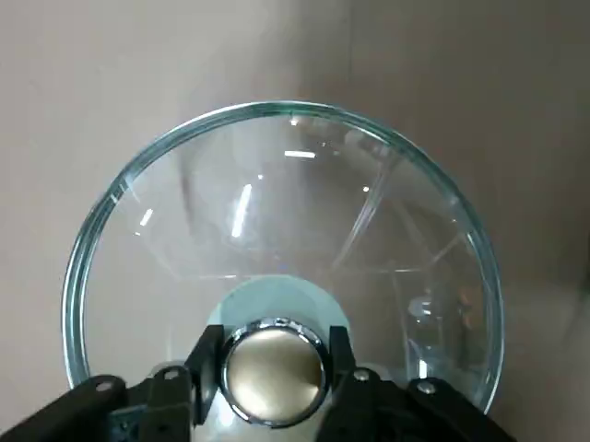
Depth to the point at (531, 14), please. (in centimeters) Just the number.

22.7

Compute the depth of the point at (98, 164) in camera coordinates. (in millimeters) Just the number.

282

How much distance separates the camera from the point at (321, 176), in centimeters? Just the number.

24.6

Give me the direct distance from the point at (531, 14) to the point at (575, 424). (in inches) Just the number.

14.8

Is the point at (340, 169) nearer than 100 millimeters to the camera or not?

No

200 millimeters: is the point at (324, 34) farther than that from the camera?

Yes

